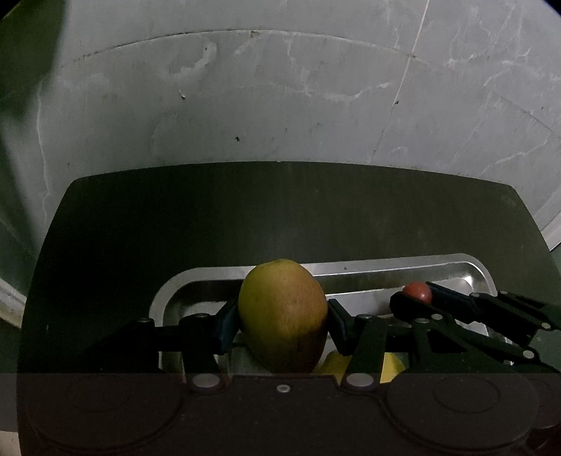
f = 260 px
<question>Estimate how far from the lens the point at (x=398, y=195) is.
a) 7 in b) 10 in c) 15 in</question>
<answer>b</answer>
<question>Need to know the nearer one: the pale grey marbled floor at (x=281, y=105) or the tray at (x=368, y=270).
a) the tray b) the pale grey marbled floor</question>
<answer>a</answer>
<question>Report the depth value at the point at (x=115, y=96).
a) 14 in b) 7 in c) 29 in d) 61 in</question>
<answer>b</answer>
